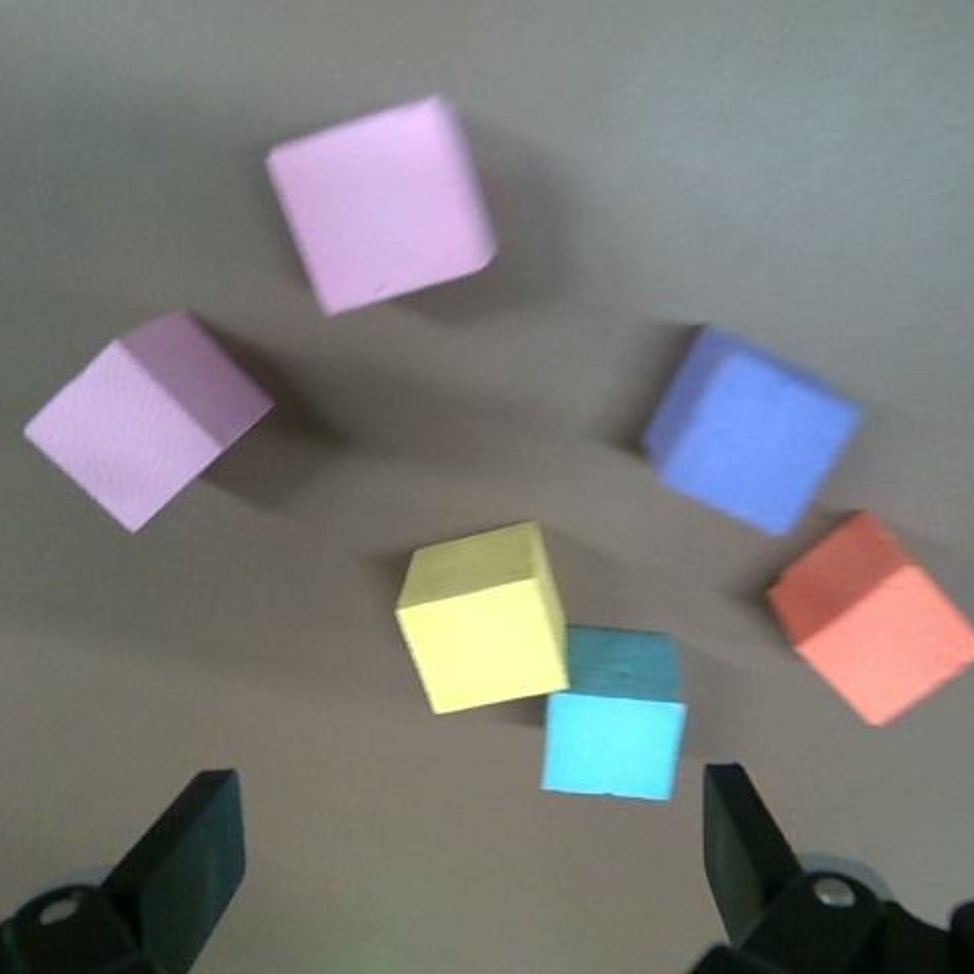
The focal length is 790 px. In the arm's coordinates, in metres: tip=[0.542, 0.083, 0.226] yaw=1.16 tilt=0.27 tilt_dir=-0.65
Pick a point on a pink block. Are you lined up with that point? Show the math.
Pink block: at (380, 193)
Going straight down, the gripper lands at: (529, 438)
Error right in the image ≈ -0.049 m
Error up in the image ≈ 0.112 m
Image right, in the arm's axes = (cos(yaw), sin(yaw)) = (cos(1.16), sin(1.16)) = (0.399, 0.917)
Image up, in the arm's axes = (-sin(yaw), cos(yaw)) = (-0.917, 0.399)
Move = error right * image right + error up * image up = -0.049 * (0.399, 0.917) + 0.112 * (-0.917, 0.399) = (-0.122, 0.000) m
New position = tip + move = (0.542, 0.083) + (-0.122, 0.000) = (0.420, 0.083) m
Distance to move = sqrt((-0.122)^2 + 0.000^2) = 0.122 m
Lined up (within 0.02 m)? 0.122 >= 0.02, so no
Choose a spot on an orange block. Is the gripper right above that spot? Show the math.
Orange block: at (867, 617)
Going straight down, the gripper lands at: (529, 438)
Error right in the image ≈ 0.149 m
Error up in the image ≈ -0.062 m
Image right, in the arm's axes = (cos(yaw), sin(yaw)) = (cos(1.16), sin(1.16)) = (0.399, 0.917)
Image up, in the arm's axes = (-sin(yaw), cos(yaw)) = (-0.917, 0.399)
Move = error right * image right + error up * image up = 0.149 * (0.399, 0.917) + (-0.062) * (-0.917, 0.399) = (0.116, 0.112) m
New position = tip + move = (0.542, 0.083) + (0.116, 0.112) = (0.658, 0.195) m
Distance to move = sqrt(0.116^2 + 0.112^2) = 0.161 m
Lined up (within 0.02 m)? 0.161 >= 0.02, so no
